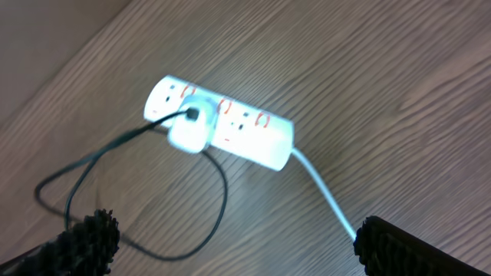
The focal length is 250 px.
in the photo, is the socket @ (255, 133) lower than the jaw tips No
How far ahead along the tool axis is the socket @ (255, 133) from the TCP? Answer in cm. 22.2 cm
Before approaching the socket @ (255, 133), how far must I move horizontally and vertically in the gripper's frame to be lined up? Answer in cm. Right by 1.4 cm, then down by 5.8 cm
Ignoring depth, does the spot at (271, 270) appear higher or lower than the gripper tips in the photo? Lower
